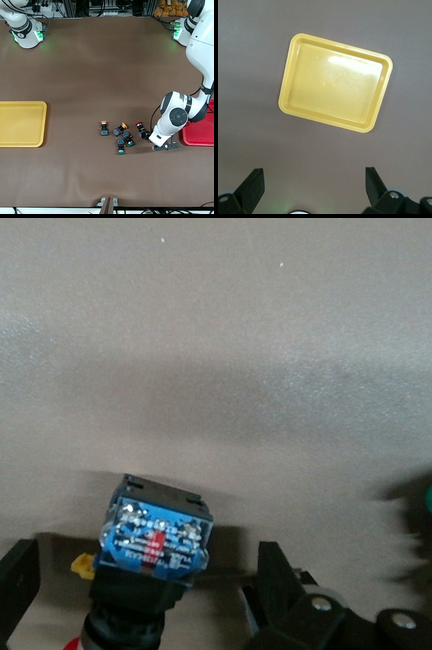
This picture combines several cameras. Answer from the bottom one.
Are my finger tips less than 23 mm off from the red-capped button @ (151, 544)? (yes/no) no
